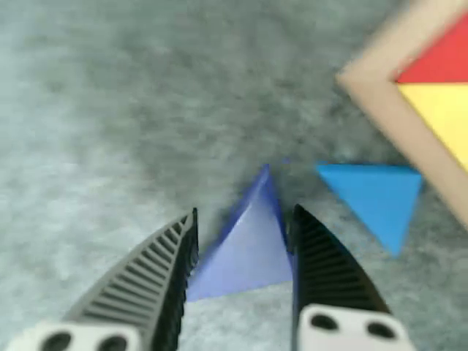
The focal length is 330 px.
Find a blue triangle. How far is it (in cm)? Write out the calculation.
Position in the image: (376, 194)
Edge pixels: (354, 213), (405, 166)
Span in pixels = √((405 − 354)² + (213 − 166)²) = 69 px
True span ≈ 2.3 cm
Distance = focal length × true span ÷ span in pixels = 330 × 2.3 ÷ 69 = 11.0 cm
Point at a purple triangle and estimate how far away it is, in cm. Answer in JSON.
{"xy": [245, 257], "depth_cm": 12.2}
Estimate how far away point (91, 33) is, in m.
0.095
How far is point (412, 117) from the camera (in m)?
0.102
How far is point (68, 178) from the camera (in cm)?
11.4
